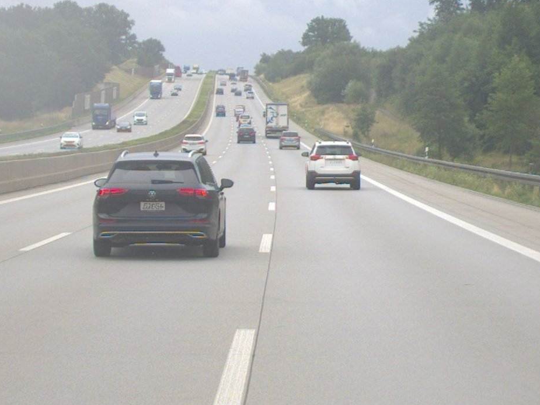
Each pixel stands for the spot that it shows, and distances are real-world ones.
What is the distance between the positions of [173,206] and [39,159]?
4371 cm

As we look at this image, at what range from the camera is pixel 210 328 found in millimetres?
16766

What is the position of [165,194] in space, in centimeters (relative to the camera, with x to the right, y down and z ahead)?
(-129, -10, 2473)

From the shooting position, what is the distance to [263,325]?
1712 centimetres

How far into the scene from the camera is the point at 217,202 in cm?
2492

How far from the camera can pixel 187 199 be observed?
24782mm

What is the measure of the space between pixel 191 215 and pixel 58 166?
4818cm

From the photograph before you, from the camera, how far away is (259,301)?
19505mm

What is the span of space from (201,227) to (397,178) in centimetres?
5435

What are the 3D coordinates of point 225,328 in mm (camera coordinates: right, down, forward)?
(-377, 1046, 16776)

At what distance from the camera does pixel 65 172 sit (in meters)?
74.2

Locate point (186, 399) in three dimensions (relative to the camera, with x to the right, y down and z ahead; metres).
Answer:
(-0.51, 1.19, 12.13)

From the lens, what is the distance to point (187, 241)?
81.4 ft

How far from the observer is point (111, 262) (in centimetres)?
2586

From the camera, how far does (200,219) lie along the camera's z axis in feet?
81.3
